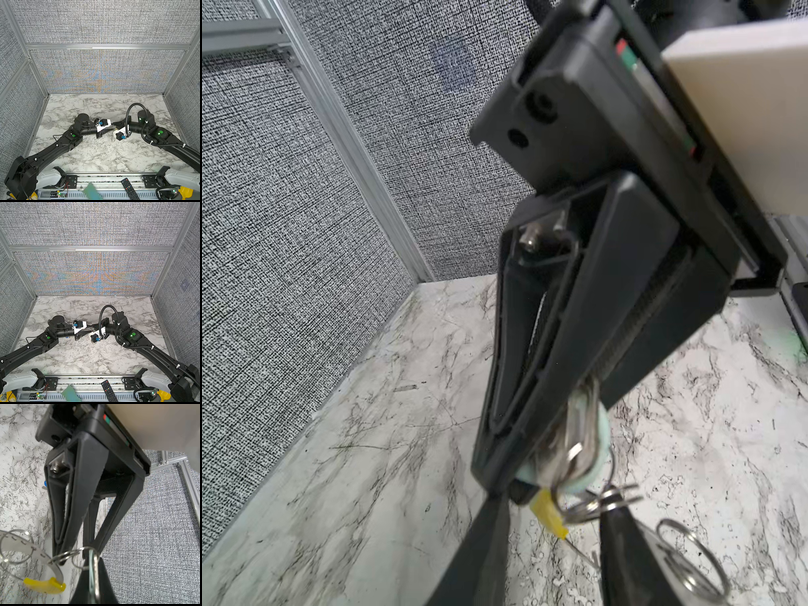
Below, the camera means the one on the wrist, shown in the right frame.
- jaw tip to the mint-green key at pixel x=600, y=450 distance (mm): 31
